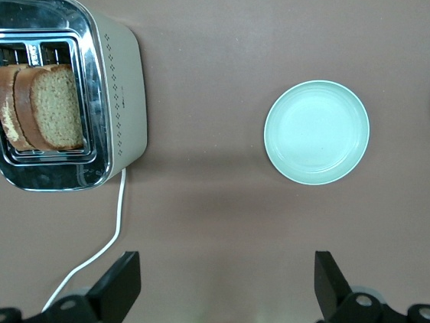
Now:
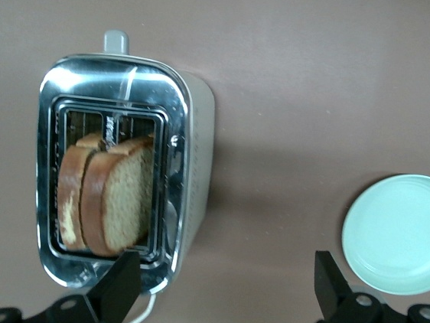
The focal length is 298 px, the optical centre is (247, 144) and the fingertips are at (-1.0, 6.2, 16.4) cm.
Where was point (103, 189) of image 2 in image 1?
[31, 92]
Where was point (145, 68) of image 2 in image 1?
[52, 1]
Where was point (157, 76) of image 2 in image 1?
[63, 6]
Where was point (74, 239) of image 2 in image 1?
[17, 137]
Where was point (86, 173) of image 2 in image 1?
[15, 82]
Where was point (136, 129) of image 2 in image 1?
[61, 59]
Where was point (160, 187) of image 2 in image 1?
[84, 97]
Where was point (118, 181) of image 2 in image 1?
[44, 89]
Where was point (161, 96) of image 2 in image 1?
[68, 22]
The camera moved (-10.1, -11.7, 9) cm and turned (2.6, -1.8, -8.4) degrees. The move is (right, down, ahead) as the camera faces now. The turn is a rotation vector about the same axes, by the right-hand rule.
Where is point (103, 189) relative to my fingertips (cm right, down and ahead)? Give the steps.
Same point in image 1: (31, 92)
Lens distortion: small
Corrected for the turn = (31, 92) rotated by (-2.6, 1.8, 8.4) degrees = (55, 77)
Parallax in y = 77 - 189 = -112 px
Pixels from centre = 77 - 144 = -67 px
Depth = (focal length * move down - pixels from centre * move ahead) / parallax = (298 * (-11.7) - (-67) * 9) / (-112) = (-3486.6 - (-603)) / (-112) = -2883.6 / (-112) = 25.7 cm
Right of the camera = (x - centre x) * depth / focal length = (103 - 247) * 25.7 / 298 = -12.4 cm
Down from the camera = (y - centre y) * depth / focal length = (189 - 144) * 25.7 / 298 = 3.9 cm
Offset = (right, down, depth) - fingertips = (-12.4, 3.9, 25.7) - (-1.0, 6.2, 16.4) = (-11.4, -2.3, 9.3) cm
Would the fingertips close on that exact spot? no
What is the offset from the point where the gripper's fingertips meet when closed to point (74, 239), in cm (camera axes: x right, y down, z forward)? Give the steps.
Same point in image 1: (17, 137)
Lens distortion: small
Corrected for the turn = (17, 137) rotated by (-2.6, 1.8, 8.4) degrees = (35, 118)
Parallax in y = 118 - 239 = -121 px
Pixels from centre = 118 - 144 = -26 px
Depth = (focal length * move down - pixels from centre * move ahead) / parallax = (298 * (-11.7) - (-26) * 9) / (-121) = (-3486.6 - (-234)) / (-121) = -3252.6 / (-121) = 26.9 cm
Right of the camera ≈ -15.8 cm
Down from the camera ≈ 8.7 cm
Offset = (right, down, depth) - fingertips = (-15.8, 8.7, 26.9) - (-1.0, 6.2, 16.4) = (-14.8, 2.5, 10.5) cm
Would the fingertips close on that exact spot? no
